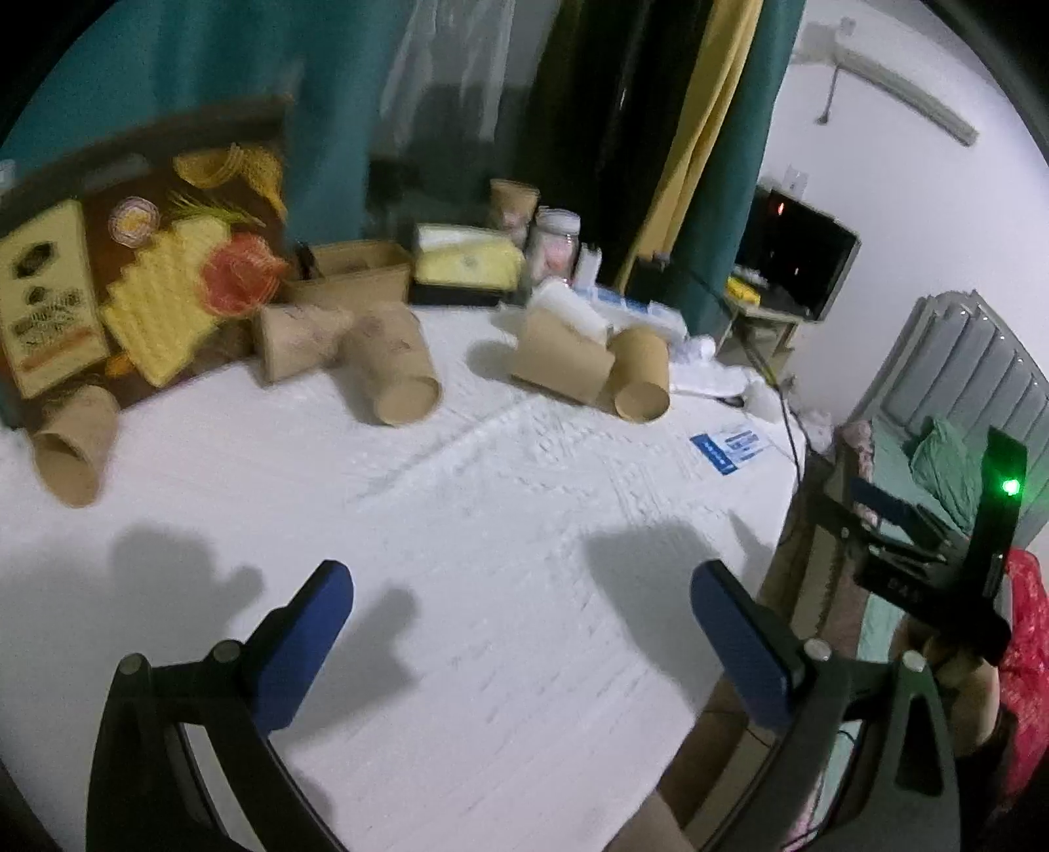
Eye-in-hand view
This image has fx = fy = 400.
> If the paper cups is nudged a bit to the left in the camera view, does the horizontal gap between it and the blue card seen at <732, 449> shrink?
no
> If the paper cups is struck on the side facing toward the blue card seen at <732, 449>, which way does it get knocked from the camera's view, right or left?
left
